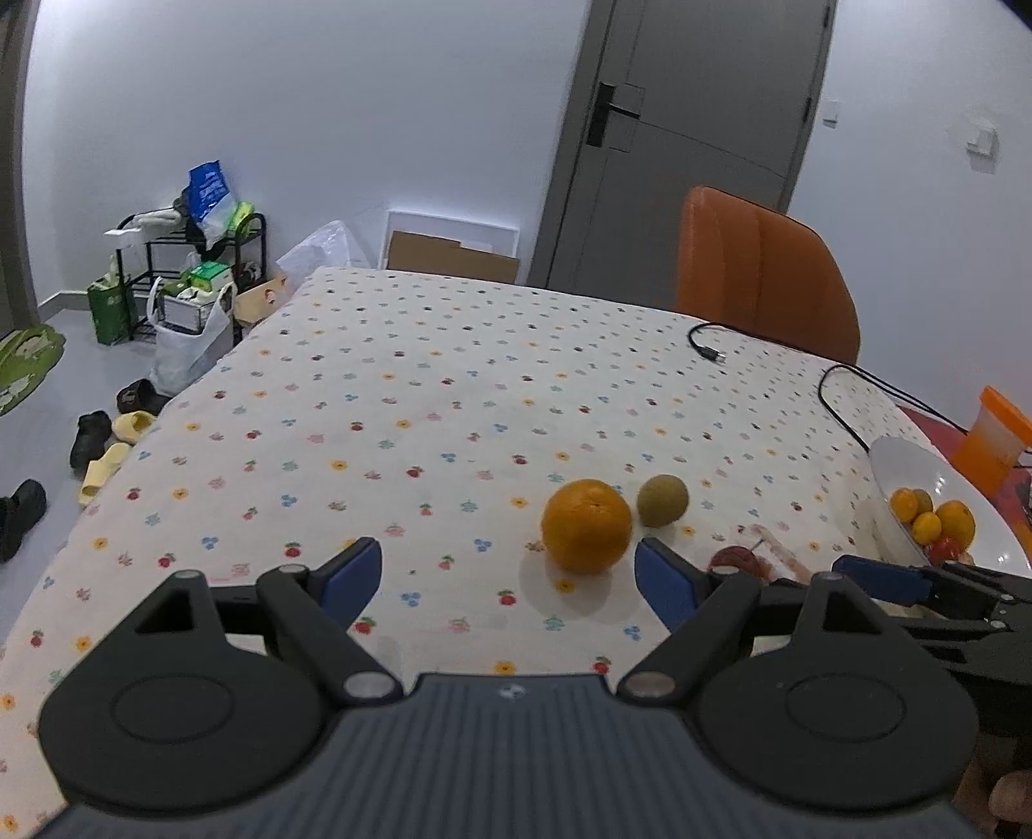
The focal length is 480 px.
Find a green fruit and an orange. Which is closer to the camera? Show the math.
Green fruit: at (664, 494), depth ~ 22.3 cm
Orange: at (585, 523), depth ~ 18.4 cm
Depths: 18.4 < 22.3
Closer: orange
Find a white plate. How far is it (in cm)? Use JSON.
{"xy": [901, 461], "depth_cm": 29.0}
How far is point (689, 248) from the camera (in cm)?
54.1
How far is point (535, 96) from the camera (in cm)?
128.6
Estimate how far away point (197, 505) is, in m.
0.181
